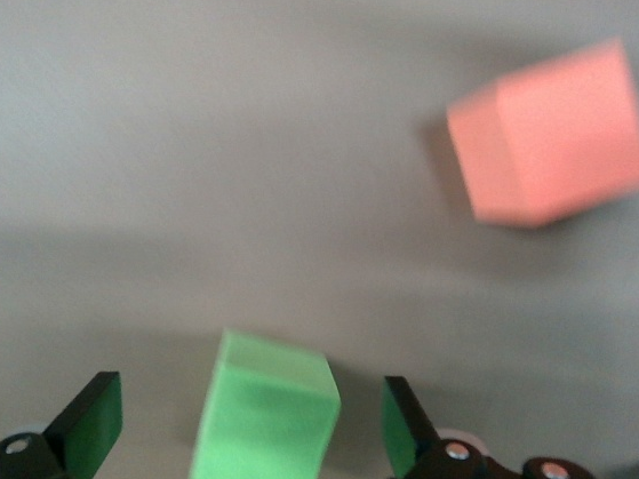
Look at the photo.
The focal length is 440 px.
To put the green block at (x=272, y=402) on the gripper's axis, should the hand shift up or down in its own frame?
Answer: down
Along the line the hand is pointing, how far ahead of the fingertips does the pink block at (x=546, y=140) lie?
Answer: 0.040 m
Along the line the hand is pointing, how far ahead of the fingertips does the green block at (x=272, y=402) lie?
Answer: 0.037 m
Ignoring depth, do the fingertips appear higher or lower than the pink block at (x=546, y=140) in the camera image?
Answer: lower
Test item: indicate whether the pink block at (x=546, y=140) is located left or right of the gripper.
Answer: right
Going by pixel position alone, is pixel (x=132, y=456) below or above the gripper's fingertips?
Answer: below
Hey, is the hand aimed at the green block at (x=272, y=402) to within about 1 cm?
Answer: no
